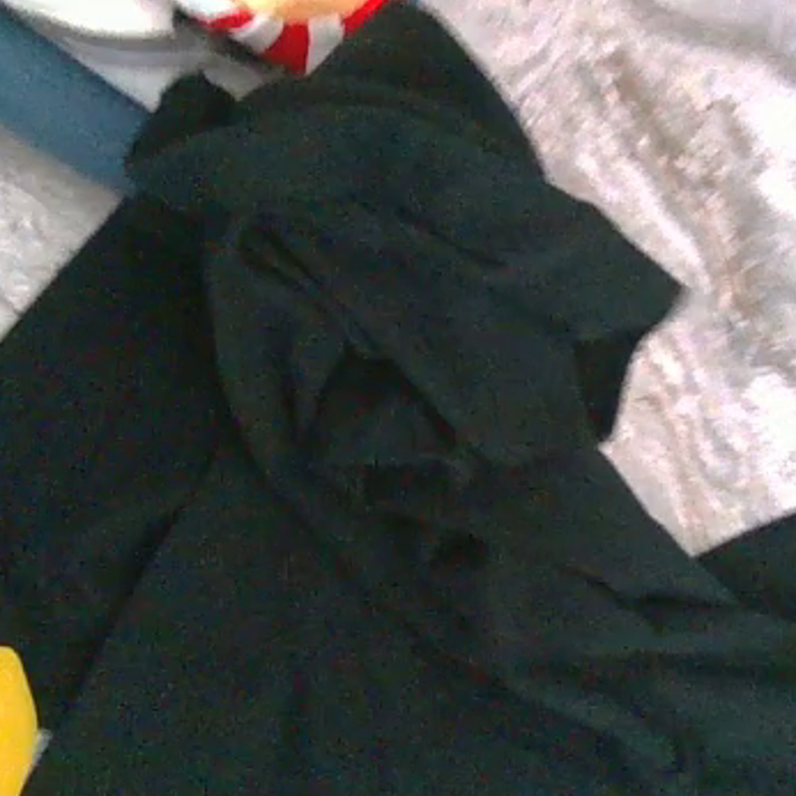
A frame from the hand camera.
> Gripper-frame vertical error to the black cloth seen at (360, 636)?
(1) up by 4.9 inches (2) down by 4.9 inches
2
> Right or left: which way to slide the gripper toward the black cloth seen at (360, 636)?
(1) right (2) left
2
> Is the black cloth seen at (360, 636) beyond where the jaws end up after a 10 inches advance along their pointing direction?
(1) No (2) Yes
1
